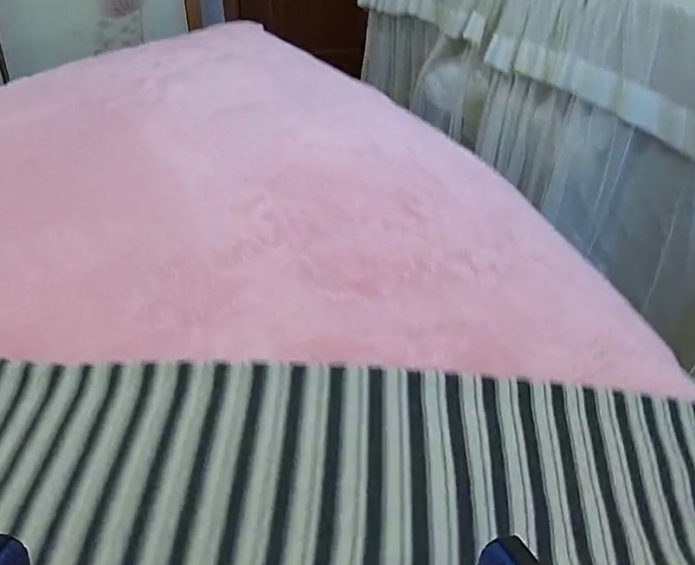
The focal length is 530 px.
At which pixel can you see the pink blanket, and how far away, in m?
(216, 219), 0.387 m

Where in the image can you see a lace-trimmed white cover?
(666,63)

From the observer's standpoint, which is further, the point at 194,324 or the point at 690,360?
the point at 690,360

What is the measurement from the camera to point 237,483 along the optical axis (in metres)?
0.205

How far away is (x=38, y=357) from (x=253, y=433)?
14.3 centimetres

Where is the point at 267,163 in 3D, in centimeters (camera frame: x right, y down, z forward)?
(-6.8, -10.6, 46.4)

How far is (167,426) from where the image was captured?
22.7 cm

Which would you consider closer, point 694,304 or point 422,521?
point 422,521

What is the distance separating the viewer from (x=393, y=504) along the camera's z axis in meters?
0.200

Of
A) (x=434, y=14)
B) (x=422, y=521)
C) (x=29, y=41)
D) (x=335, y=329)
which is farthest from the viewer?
(x=29, y=41)

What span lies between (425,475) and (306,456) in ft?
0.169

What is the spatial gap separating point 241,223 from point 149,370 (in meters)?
0.155

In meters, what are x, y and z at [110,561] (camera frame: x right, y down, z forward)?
(-0.090, 0.106, 0.170)

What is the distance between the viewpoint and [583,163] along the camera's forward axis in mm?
895

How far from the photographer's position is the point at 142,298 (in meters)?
0.311

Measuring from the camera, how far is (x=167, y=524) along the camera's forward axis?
0.186 meters

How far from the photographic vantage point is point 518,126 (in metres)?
1.016

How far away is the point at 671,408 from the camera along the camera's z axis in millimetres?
251

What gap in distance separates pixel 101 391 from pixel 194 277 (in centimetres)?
10.7
